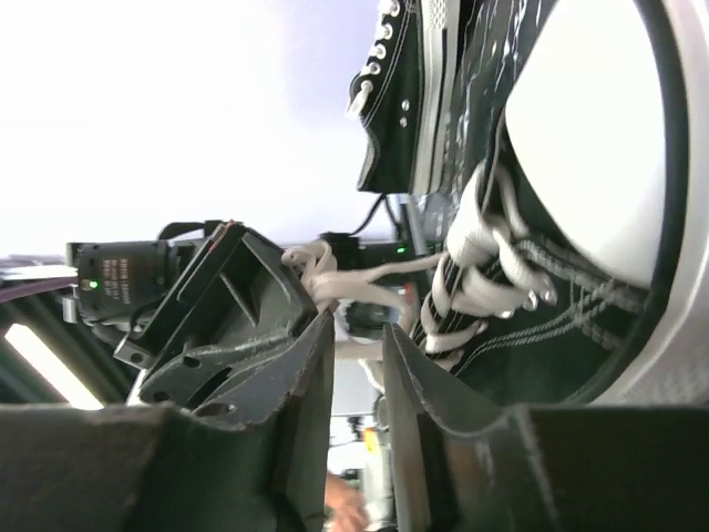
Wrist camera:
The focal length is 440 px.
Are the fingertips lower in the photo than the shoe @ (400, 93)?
yes
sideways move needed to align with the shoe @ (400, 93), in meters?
0.04 meters to the right
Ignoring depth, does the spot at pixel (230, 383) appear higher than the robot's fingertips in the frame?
no
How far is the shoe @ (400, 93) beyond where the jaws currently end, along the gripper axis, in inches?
10 inches
